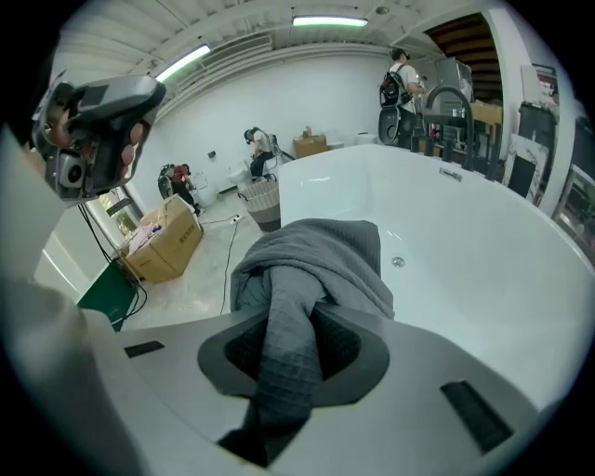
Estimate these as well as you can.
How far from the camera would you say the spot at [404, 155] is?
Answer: Roughly 57 centimeters from the viewpoint.
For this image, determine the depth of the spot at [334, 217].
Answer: Around 101 centimeters.
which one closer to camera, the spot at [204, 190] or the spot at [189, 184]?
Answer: The spot at [189, 184] sits closer.
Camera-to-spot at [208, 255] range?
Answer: About 135 centimeters.
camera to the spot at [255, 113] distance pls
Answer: It's roughly 243 centimeters from the lens.
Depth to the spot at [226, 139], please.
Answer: Looks like 267 centimeters.
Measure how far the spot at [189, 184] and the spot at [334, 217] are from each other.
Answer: Roughly 301 centimeters.
